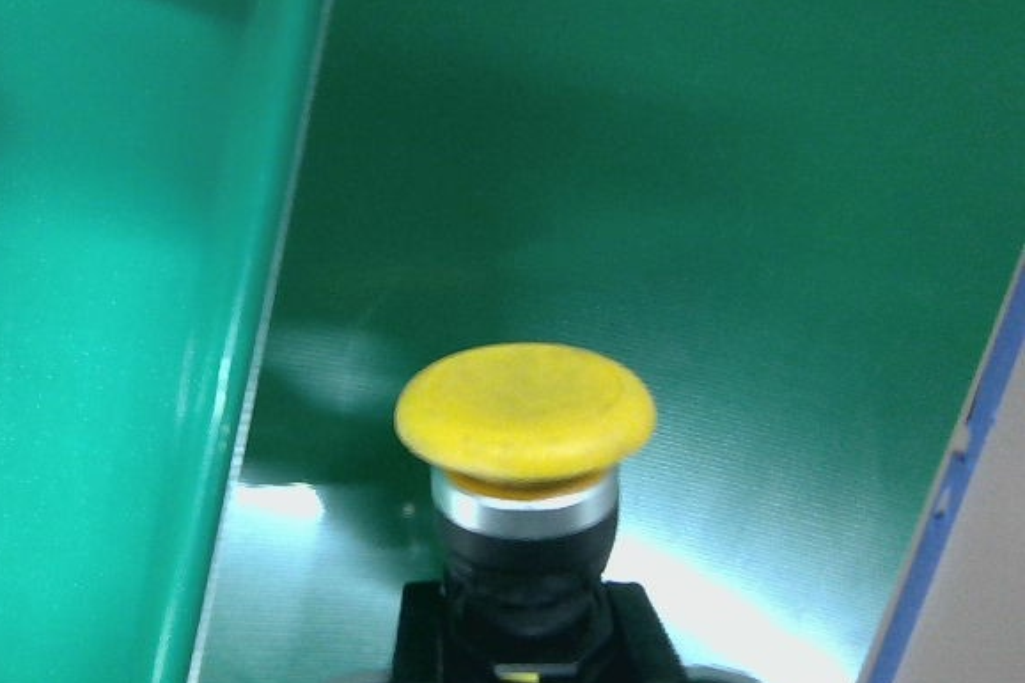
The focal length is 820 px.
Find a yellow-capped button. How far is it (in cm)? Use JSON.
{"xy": [506, 416], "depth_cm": 12.6}
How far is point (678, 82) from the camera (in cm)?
15.7
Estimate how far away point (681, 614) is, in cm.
18.3
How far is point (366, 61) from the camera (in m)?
0.149
